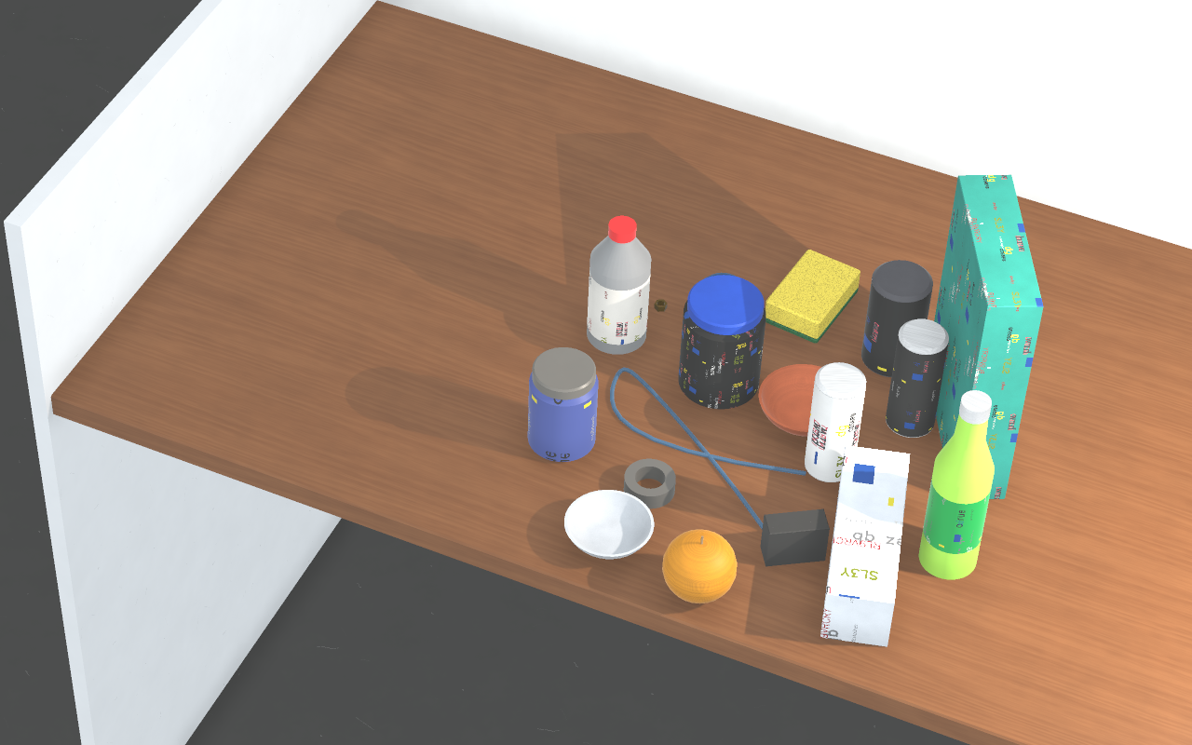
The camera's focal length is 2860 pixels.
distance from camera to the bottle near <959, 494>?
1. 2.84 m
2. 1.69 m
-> 1
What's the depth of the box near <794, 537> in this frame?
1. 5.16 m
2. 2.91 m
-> 2
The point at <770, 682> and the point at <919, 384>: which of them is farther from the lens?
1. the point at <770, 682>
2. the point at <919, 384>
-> 1
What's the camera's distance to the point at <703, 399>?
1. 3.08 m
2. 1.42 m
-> 1
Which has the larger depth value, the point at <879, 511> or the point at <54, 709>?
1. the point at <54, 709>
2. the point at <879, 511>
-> 1
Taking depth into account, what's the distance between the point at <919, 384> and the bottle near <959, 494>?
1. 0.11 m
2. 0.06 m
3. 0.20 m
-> 3
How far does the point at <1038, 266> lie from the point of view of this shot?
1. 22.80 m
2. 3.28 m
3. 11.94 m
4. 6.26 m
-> 2
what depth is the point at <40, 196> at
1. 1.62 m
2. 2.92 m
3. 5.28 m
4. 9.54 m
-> 2
